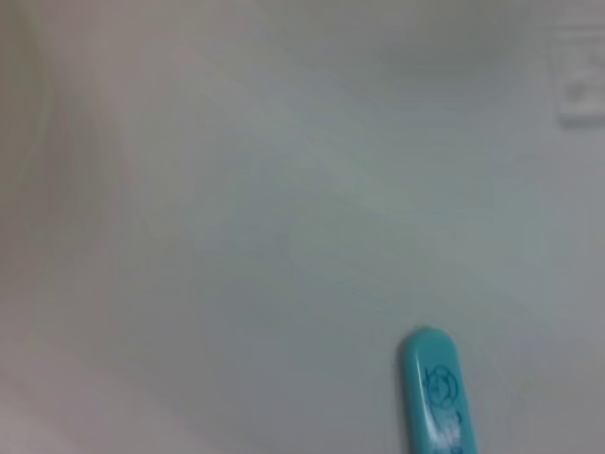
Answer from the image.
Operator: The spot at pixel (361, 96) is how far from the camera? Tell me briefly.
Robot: The depth of the spot at pixel (361, 96) is 19.4 cm.
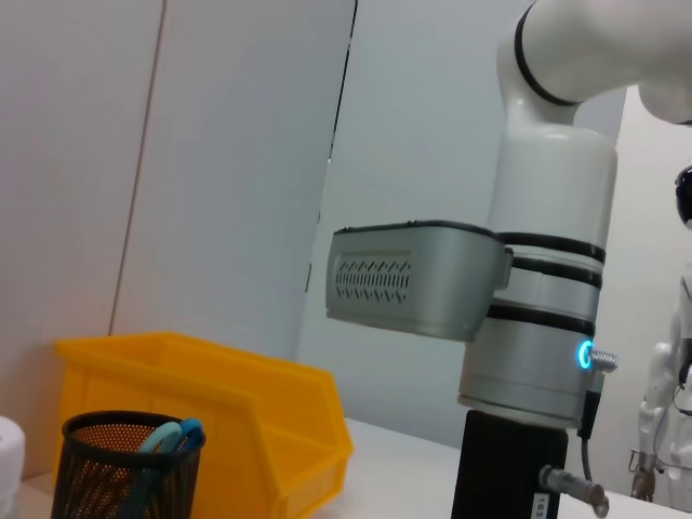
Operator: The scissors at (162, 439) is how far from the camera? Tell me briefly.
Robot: The depth of the scissors at (162, 439) is 38.0 cm.
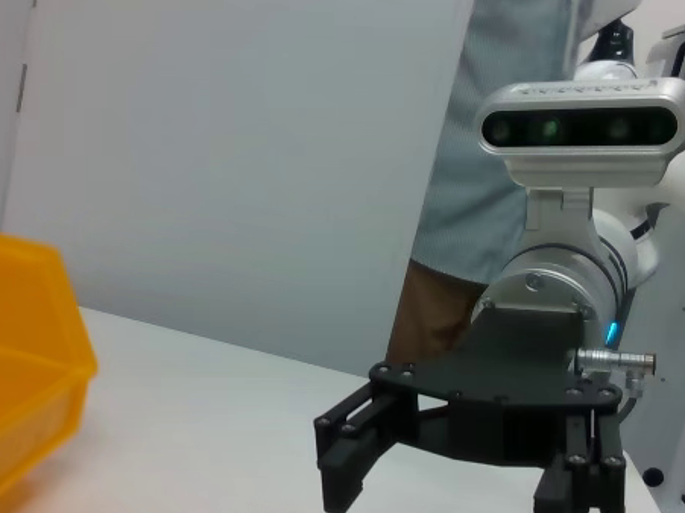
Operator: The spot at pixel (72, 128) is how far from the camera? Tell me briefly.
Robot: The depth of the spot at pixel (72, 128) is 85.3 cm.
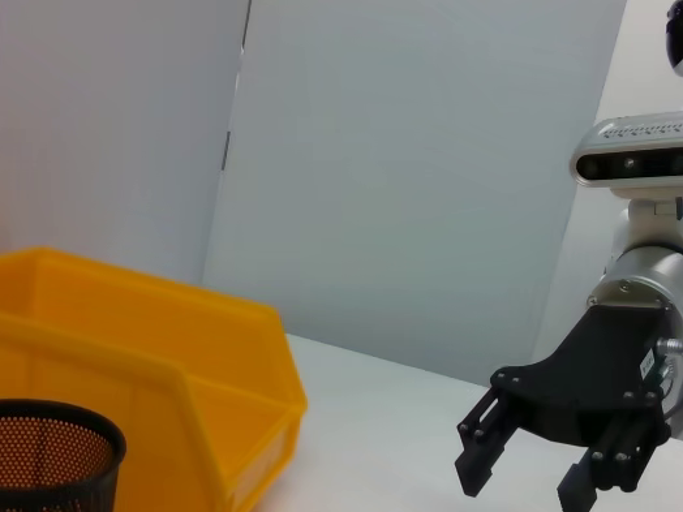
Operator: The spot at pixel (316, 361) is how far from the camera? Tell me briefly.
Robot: The depth of the spot at pixel (316, 361) is 80.6 cm.
